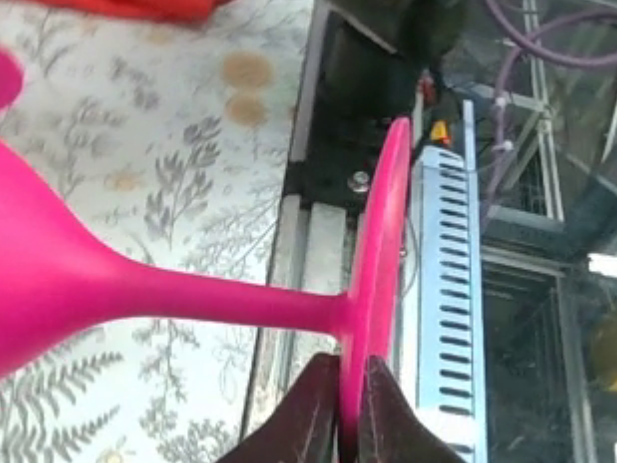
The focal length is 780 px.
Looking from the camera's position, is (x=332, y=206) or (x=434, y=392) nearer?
(x=434, y=392)

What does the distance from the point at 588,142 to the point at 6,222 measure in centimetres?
52.7

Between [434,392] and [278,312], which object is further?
[434,392]

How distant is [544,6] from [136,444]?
53.8 cm

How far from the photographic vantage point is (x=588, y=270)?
1.659 feet

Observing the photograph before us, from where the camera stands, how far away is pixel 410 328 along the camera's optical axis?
44.7cm

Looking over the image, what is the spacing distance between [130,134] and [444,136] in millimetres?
218

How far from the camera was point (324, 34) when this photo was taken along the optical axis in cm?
59.6

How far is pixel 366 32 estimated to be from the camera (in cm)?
46.6

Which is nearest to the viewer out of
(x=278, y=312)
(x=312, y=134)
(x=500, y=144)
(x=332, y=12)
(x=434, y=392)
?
(x=278, y=312)

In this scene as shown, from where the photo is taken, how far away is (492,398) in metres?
0.428

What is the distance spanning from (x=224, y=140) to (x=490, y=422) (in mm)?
244

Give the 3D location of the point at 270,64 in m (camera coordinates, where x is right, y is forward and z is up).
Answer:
(-0.027, 0.571, 0.120)

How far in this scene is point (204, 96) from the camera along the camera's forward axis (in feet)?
1.757

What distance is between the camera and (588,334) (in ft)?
1.548

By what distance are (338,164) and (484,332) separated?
14.2 centimetres

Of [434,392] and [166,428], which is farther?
[434,392]

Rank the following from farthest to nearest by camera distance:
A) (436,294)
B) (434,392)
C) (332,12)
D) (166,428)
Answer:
(332,12) > (436,294) > (434,392) > (166,428)

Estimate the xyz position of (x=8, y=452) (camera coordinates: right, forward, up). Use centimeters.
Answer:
(-13.8, 36.1, -10.2)

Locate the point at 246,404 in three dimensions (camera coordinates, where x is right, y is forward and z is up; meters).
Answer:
(-0.032, 0.400, -0.089)

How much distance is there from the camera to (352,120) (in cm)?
52.7

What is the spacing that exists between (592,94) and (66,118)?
408 mm

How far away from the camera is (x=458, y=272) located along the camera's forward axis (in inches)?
18.95
